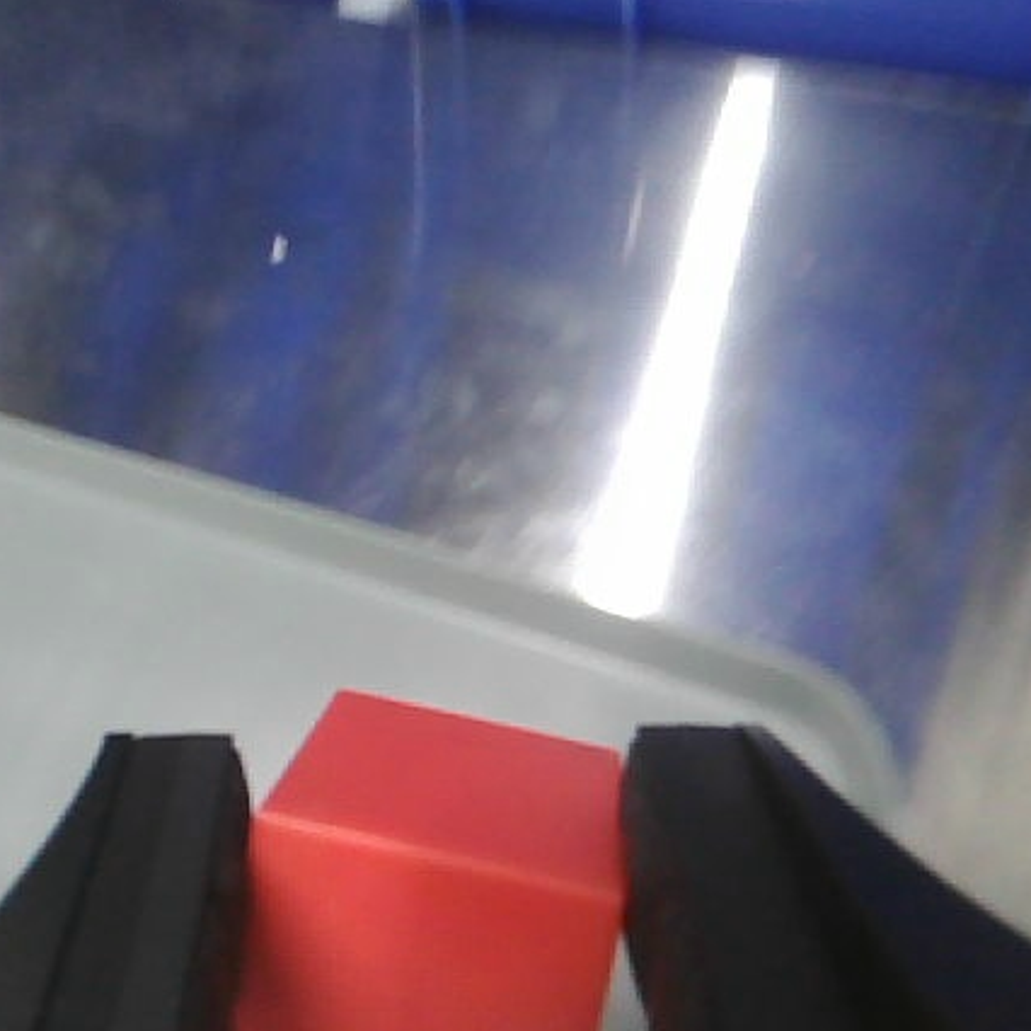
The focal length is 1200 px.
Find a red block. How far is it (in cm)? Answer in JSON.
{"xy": [436, 853], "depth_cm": 10.4}
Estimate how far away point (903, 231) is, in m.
0.385
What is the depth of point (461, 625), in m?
0.338
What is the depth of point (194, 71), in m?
0.471
